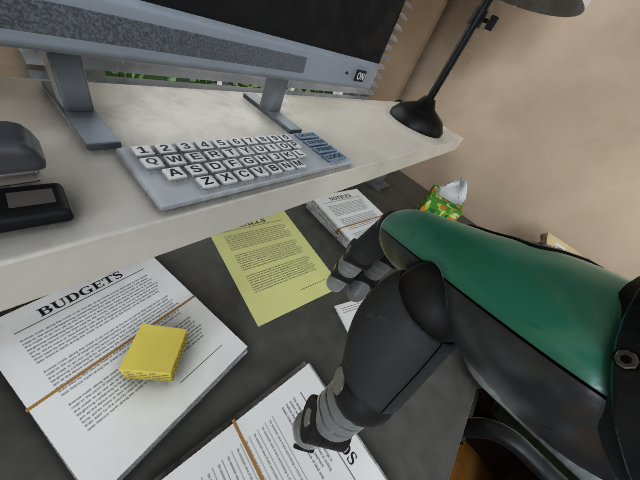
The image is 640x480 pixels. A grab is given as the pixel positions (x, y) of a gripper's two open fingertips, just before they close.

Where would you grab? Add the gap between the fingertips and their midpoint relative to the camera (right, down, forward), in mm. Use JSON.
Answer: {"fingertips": [[129, 340], [196, 342]], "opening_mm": 88, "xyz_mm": [-233, 152, 370]}

